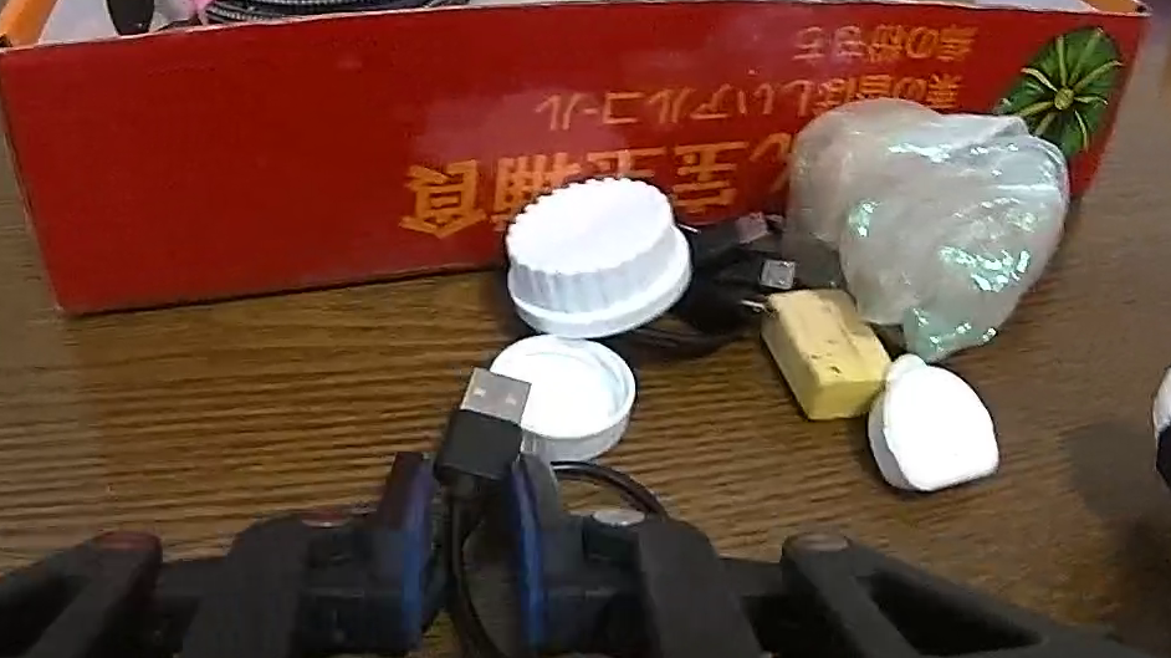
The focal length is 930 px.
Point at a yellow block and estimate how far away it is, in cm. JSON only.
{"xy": [829, 357], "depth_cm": 19.5}
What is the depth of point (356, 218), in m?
0.22
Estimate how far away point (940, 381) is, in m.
0.18
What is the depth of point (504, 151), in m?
0.21
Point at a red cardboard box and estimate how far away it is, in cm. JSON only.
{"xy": [187, 166], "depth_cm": 19.9}
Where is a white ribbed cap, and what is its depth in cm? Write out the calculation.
Position in the image: (602, 250)
Opposite edges: (508, 282), (681, 233)
Size in pixels = √((681 - 508)² + (282 - 233)²) = 180 px
Real size ≈ 4.0 cm
Distance = focal length · real size / size in pixels = 930 · 4.0 / 180 = 20.7 cm
